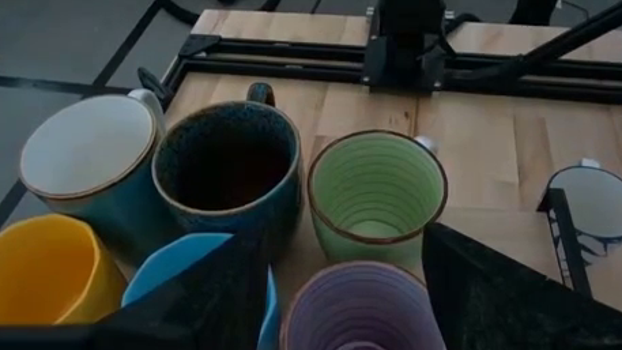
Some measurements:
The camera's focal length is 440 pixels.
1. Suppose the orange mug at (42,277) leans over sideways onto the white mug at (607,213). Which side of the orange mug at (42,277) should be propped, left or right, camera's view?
right
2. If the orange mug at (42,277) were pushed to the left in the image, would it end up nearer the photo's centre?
no
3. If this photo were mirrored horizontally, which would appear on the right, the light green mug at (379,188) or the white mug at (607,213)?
the light green mug
